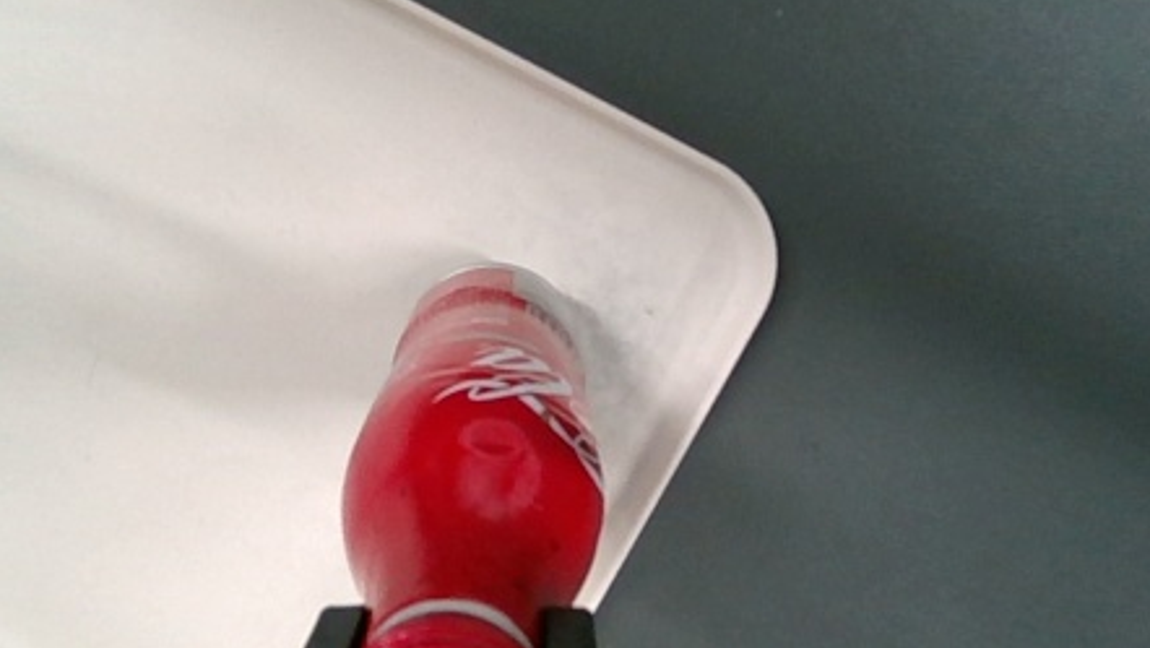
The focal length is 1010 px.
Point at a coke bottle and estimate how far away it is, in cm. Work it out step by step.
Location: (480, 474)
Endpoints: (351, 568), (588, 571)
Apparent size = √((588 - 351)² + (571 - 568)²) = 237 px
Physical size ≈ 3.9 cm
Depth = focal length × physical size / apparent size = 1010 × 3.9 / 237 = 16.6 cm
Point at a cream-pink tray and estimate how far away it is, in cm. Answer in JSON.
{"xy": [53, 243], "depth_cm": 32.6}
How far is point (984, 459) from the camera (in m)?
0.332
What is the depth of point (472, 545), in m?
0.153
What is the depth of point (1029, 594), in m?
0.338
